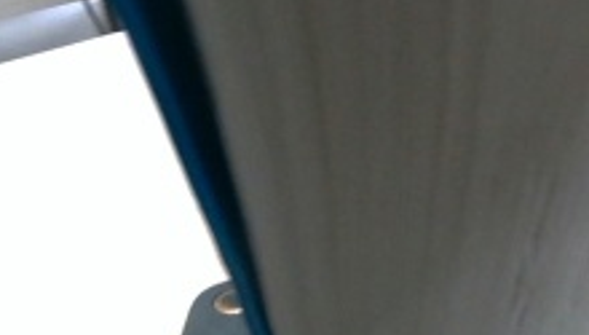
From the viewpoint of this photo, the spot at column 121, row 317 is 28.6cm away.
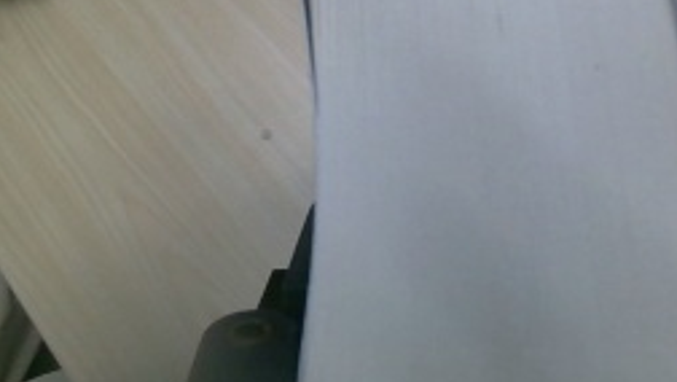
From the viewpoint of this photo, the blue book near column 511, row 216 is 7.0cm away.
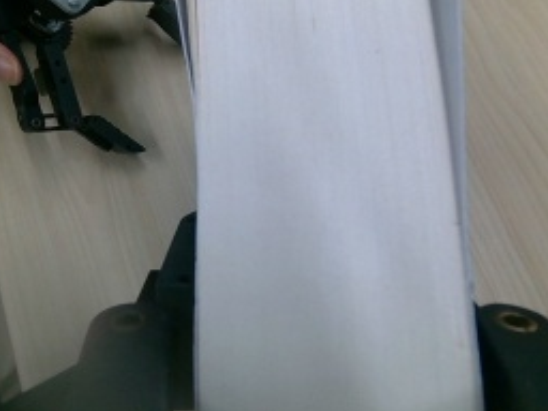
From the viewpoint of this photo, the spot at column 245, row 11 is 8.7cm away.
